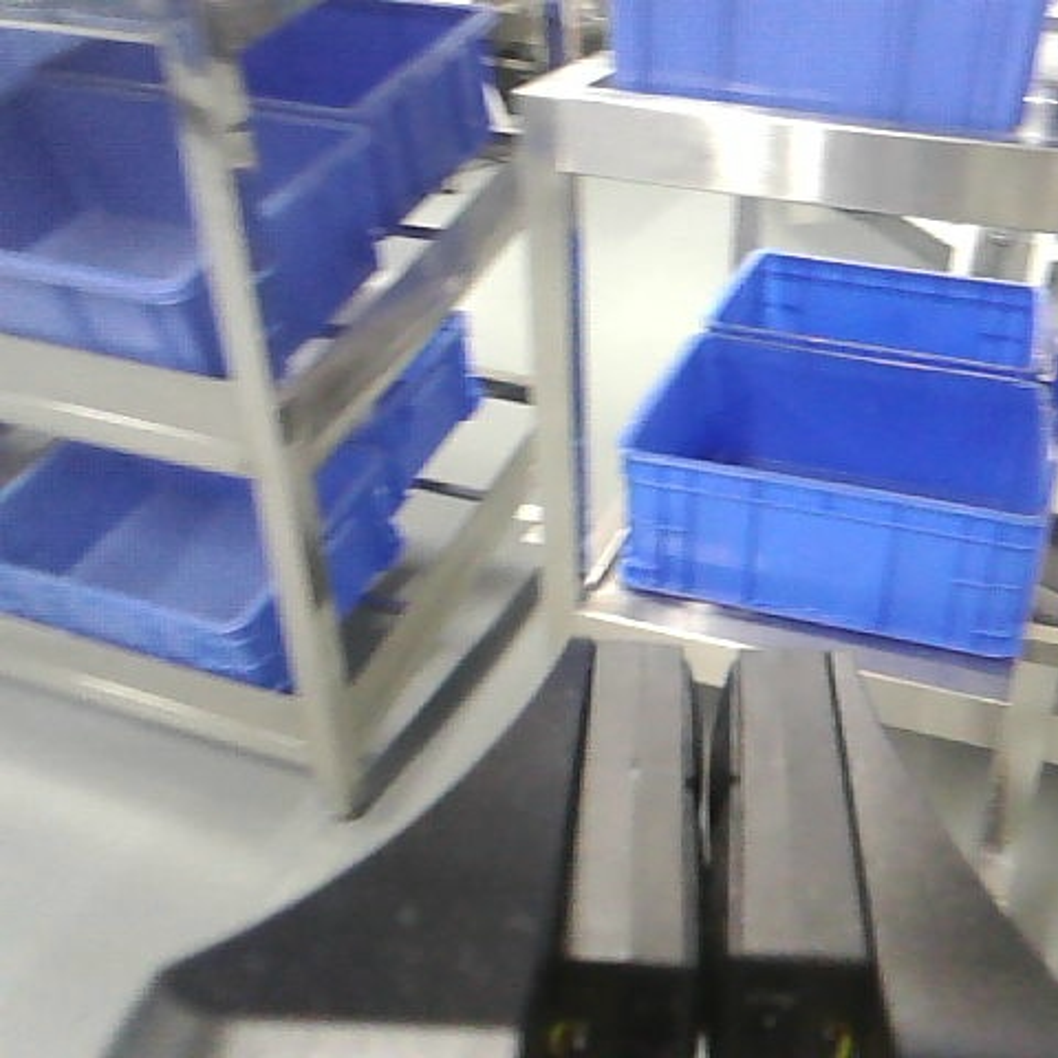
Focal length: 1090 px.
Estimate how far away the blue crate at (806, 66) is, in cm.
80.2
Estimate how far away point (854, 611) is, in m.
1.04
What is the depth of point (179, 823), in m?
1.34
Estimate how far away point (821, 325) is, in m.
1.42
